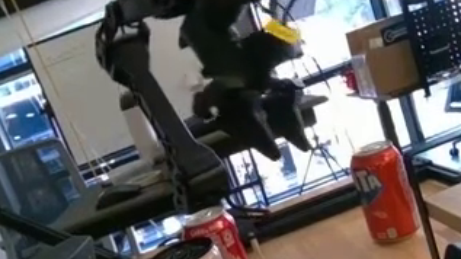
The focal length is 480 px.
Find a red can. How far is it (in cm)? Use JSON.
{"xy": [377, 165], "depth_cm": 59.0}
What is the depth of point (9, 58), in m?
3.480
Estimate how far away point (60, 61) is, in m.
3.421
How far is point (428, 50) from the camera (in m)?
2.382
